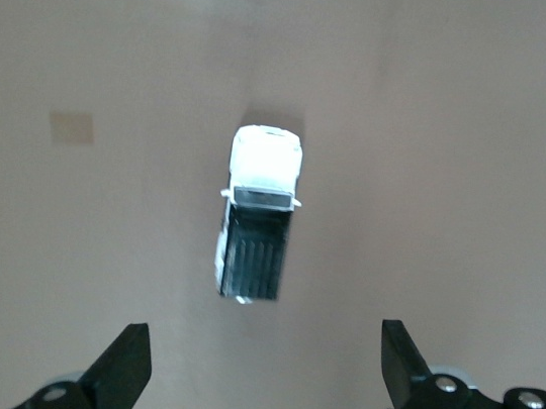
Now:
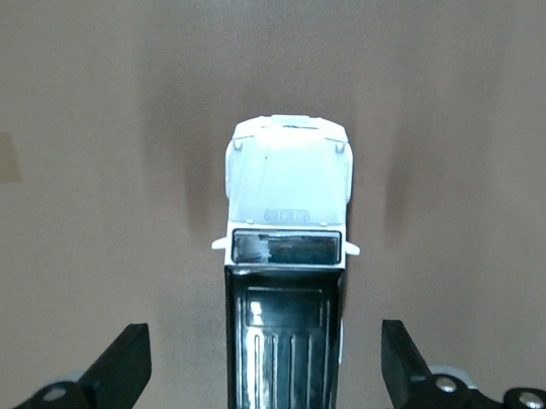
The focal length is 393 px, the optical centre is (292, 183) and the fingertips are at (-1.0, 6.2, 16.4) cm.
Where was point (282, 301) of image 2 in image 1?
[257, 224]
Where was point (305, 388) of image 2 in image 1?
[264, 273]
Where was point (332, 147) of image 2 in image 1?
[292, 147]
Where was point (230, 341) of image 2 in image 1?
[227, 243]
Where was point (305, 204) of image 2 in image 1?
[274, 176]
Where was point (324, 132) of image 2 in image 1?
[288, 138]
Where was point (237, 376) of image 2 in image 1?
[231, 261]
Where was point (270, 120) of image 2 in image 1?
[259, 128]
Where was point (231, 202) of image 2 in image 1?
[236, 171]
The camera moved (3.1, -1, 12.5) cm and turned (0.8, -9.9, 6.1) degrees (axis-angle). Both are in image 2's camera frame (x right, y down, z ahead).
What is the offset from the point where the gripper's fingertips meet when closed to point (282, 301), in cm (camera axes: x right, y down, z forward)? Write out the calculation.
In image 1: (257, 224)
Lens distortion: small
Corrected for the turn = (257, 224) rotated by (-0.8, 9.9, -6.1) degrees = (330, 229)
Disparity in y = 229 - 301 = -72 px
Pixels from centre = 229 - 183 = 46 px
Depth = (focal length * move down - pixels from centre * move ahead) / disparity = (393 * (-1) - 46 * 12.5) / (-72) = (-393 - 575) / (-72) = -968 / (-72) = 13.4 cm
Right of the camera = (x - centre x) * depth / focal length = (282 - 292) * 13.4 / 393 = -0.3 cm
Down from the camera = (y - centre y) * depth / focal length = (301 - 183) * 13.4 / 393 = 4.0 cm
From the fingertips = (right, down, depth) - fingertips = (-0.3, 4.0, 13.4) - (-1.0, 6.2, 16.4) = (0.7, -2.2, -3.0) cm
Would closing now pinch that exact spot? no
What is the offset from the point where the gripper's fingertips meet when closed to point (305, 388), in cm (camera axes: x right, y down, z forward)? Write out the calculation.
In image 1: (264, 273)
Lens distortion: small
Corrected for the turn = (264, 273) rotated by (-0.8, 9.9, -6.1) degrees = (342, 278)
Disparity in y = 278 - 388 = -110 px
Pixels from centre = 278 - 183 = 95 px
Depth = (focal length * move down - pixels from centre * move ahead) / disparity = (393 * (-1) - 95 * 12.5) / (-110) = (-393 - 1187.5) / (-110) = -1580.5 / (-110) = 14.4 cm
Right of the camera = (x - centre x) * depth / focal length = (305 - 292) * 14.4 / 393 = 0.5 cm
Down from the camera = (y - centre y) * depth / focal length = (388 - 183) * 14.4 / 393 = 7.5 cm
From the fingertips = (right, down, depth) - fingertips = (0.5, 7.5, 14.4) - (-1.0, 6.2, 16.4) = (1.5, 1.3, -2.0) cm
Would closing now pinch that exact spot? maybe
